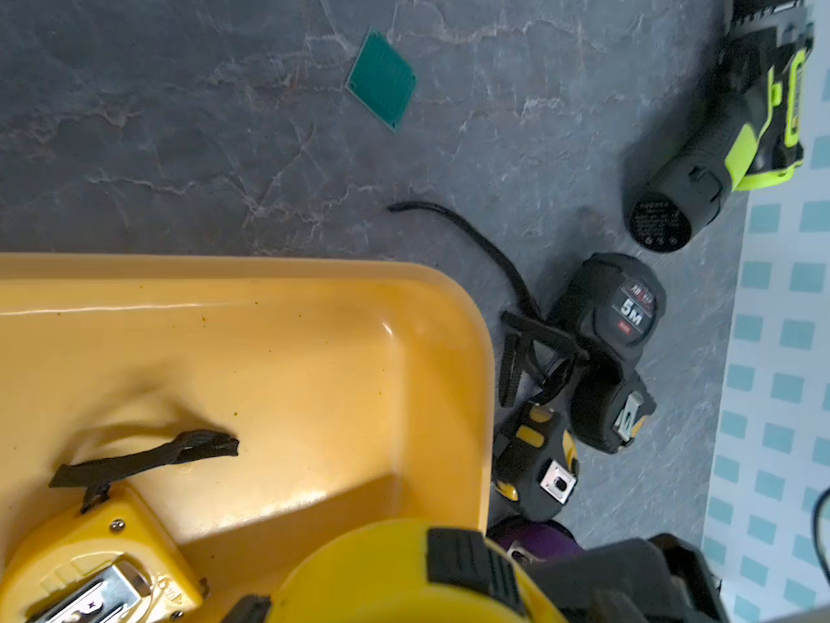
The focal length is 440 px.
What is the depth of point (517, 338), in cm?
29.6
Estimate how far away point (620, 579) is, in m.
0.120
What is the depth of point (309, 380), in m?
0.218
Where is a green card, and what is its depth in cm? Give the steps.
Position in the image: (381, 80)
Edges: (362, 103), (403, 58)
Apparent size = √((403 - 362)² + (103 - 58)²) = 61 px
True size ≈ 3.1 cm
Depth = focal length · true size / apparent size = 440 · 3.1 / 61 = 22.4 cm
